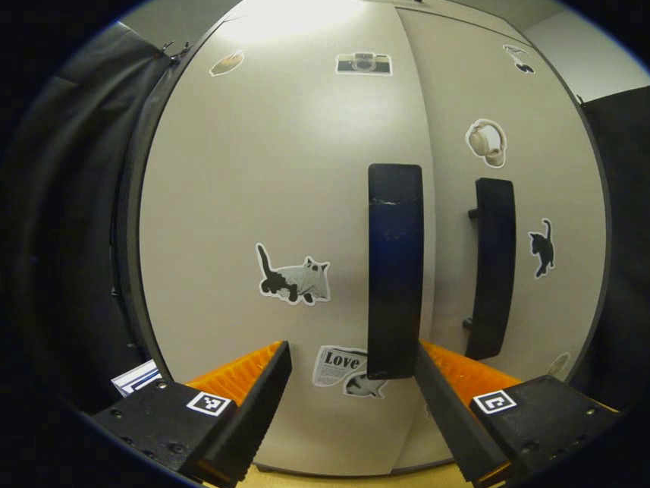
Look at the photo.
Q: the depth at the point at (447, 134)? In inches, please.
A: 6.0 in
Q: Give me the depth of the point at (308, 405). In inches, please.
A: 6.3 in
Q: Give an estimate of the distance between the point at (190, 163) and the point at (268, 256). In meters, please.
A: 0.111 m
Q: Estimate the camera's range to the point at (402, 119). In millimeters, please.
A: 150 mm
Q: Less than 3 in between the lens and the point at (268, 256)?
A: no
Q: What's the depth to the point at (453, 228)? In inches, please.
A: 6.0 in
